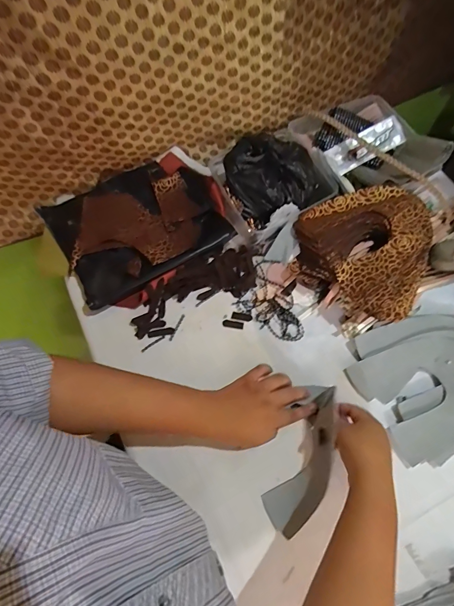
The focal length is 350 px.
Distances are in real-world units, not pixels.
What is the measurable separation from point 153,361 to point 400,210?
412mm

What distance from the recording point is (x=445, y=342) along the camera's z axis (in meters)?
0.488

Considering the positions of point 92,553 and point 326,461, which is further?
point 326,461

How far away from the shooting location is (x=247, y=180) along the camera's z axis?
0.520 metres

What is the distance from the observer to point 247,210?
0.531 meters

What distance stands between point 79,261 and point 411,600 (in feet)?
1.957

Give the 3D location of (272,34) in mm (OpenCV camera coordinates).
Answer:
(63, -377, 485)

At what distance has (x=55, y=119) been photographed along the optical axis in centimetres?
48.2

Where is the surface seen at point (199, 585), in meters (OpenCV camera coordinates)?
(-0.020, 0.211, 0.259)

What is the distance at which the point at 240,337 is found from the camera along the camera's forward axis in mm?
507

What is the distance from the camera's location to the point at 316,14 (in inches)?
19.24

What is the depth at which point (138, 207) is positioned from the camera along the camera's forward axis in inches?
22.50

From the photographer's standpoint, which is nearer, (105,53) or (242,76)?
(105,53)

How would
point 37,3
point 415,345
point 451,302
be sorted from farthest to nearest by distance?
point 451,302 → point 415,345 → point 37,3

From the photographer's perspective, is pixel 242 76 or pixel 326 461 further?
pixel 242 76

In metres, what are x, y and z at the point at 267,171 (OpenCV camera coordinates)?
(0.060, -0.195, 0.511)

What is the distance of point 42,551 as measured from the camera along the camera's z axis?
16.3 centimetres

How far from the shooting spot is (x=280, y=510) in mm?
412

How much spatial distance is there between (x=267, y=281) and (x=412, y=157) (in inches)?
13.56

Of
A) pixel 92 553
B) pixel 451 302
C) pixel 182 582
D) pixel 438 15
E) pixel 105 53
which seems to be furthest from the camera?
pixel 438 15

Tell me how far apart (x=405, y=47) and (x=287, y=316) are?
0.554m

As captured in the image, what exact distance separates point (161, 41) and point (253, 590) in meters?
0.665

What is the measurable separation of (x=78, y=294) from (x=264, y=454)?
0.364 m
